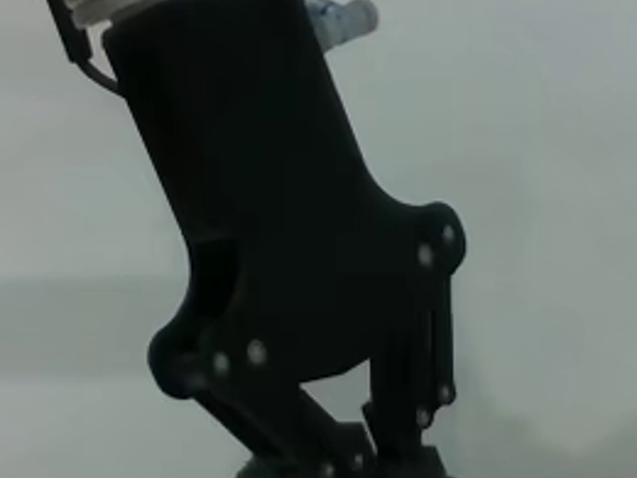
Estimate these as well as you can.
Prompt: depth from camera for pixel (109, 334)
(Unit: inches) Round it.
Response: 21 in.

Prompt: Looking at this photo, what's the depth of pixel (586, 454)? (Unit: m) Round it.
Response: 0.47 m.

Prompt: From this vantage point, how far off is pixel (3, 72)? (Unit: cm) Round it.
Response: 72 cm.

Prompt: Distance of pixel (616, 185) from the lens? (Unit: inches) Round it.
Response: 23 in.

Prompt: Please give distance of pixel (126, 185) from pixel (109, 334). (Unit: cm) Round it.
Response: 10 cm.

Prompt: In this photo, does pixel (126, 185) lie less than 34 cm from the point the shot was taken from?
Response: Nope.

